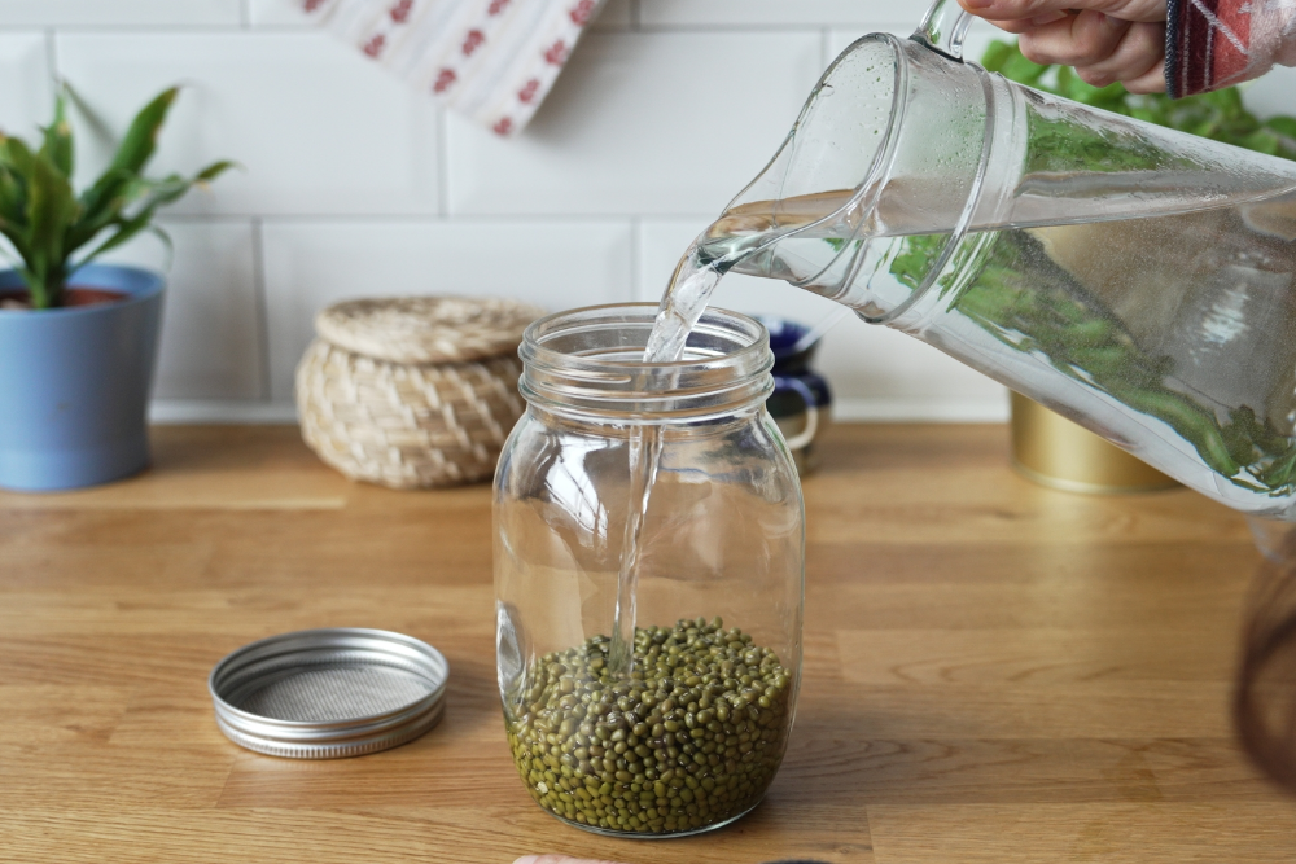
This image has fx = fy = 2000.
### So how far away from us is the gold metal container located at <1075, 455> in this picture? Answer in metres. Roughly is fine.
roughly 0.93 metres

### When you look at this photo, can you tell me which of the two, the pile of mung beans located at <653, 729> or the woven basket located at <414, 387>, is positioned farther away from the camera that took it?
the woven basket

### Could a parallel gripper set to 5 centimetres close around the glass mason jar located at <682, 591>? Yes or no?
no

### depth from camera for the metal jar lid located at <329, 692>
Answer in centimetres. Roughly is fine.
roughly 75 centimetres

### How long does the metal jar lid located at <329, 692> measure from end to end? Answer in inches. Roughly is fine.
roughly 3 inches

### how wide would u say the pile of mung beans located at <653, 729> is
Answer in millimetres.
roughly 91 millimetres

